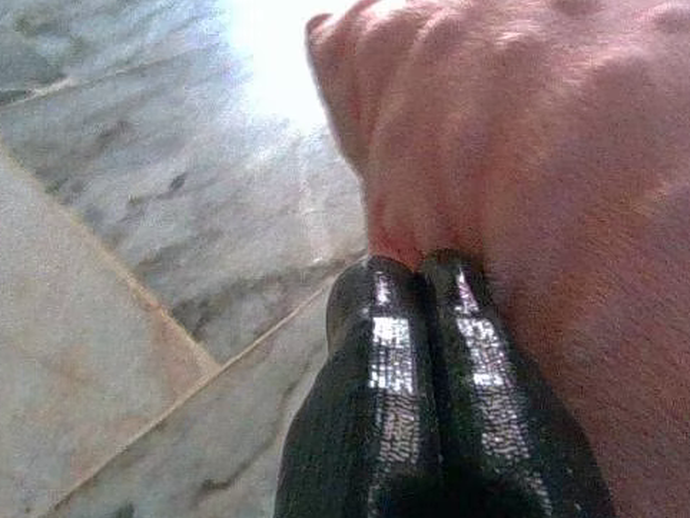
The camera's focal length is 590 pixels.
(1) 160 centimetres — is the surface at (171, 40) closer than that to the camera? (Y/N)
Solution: Y.
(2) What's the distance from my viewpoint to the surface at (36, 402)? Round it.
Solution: Around 40 centimetres.
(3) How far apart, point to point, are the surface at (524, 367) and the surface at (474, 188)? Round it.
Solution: Around 4 centimetres.
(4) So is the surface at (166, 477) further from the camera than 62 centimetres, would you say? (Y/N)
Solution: N.
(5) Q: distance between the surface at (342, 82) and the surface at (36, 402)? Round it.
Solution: Around 36 centimetres.
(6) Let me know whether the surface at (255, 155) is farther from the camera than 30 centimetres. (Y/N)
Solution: Y.
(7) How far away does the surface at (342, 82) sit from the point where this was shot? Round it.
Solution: Around 14 centimetres.
